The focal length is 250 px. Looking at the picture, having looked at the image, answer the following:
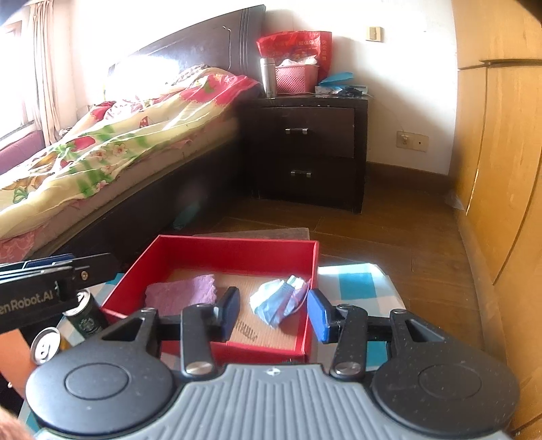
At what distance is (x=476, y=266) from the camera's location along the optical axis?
0.598m

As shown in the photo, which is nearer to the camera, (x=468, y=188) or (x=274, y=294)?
(x=274, y=294)

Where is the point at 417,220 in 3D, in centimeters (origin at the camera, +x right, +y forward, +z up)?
(59.8, 93.1, 6.1)

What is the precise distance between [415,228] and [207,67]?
1247 mm

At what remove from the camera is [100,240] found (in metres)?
0.531

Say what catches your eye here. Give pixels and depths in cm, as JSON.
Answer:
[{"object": "checked cloth", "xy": [356, 281], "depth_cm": 36.5}, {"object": "crumpled blue face mask", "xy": [279, 299], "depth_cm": 28.7}, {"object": "folded purple knitted cloth", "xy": [183, 292], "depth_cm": 35.7}, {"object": "red box", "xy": [220, 248], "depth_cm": 38.8}]

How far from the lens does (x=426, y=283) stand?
25.86 inches

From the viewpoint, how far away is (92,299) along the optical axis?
0.259 meters

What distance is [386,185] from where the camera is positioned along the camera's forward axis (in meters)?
1.198

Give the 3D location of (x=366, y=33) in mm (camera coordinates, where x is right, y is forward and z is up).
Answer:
(431, 836, 942)

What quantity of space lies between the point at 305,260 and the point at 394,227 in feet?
2.249

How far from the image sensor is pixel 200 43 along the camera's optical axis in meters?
1.070

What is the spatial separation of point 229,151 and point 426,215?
878mm

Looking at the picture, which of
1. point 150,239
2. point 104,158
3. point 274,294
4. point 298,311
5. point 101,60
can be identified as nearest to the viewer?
point 274,294

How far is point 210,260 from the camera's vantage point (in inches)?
15.88

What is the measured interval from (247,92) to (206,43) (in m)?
0.537

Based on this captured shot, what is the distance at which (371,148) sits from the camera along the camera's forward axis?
1.162 metres

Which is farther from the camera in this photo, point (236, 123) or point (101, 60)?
point (101, 60)
